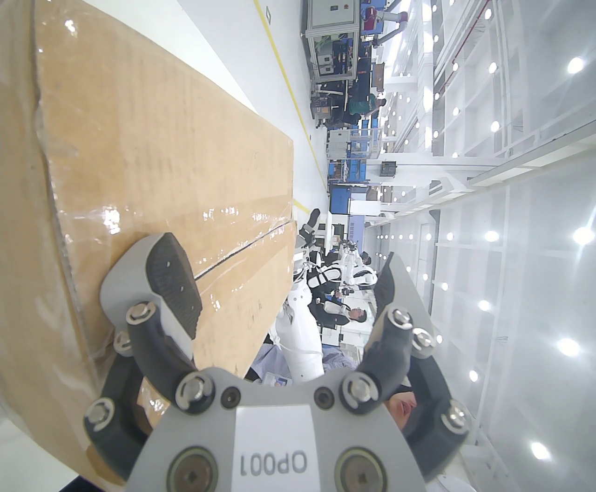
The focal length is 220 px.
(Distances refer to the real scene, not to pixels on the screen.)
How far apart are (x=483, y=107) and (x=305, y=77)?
365.6 centimetres

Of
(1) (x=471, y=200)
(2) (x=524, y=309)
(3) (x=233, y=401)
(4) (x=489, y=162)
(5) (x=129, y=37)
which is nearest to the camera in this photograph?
(3) (x=233, y=401)

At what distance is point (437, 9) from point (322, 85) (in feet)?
12.31

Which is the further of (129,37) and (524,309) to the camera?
(524,309)

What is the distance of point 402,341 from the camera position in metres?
0.07

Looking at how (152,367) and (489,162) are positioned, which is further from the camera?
(489,162)

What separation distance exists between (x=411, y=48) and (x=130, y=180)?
8132 millimetres

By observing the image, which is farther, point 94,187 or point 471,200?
point 471,200

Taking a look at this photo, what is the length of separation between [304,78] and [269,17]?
183.0 cm

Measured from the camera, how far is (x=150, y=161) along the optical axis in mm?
90

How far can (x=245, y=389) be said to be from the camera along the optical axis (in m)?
0.06

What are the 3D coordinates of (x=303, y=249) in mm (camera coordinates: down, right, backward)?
(13, 43, -465)

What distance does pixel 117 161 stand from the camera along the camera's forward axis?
77mm

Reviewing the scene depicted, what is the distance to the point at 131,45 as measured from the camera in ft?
0.26

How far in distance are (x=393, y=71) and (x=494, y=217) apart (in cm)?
470.1

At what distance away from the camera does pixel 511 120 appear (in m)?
3.50

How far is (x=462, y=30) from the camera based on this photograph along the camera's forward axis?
411.7 cm

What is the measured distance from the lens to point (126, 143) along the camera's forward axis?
3.14 inches

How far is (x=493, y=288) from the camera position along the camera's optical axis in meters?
4.03

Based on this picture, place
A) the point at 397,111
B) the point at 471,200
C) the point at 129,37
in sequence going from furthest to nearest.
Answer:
the point at 397,111 > the point at 471,200 > the point at 129,37

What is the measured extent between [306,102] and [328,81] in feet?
2.81

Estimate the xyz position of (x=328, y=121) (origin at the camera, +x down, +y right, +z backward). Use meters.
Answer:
(-2.772, 1.062, -5.069)

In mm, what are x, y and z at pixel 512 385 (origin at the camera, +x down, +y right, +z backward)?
(2427, 3915, -3416)
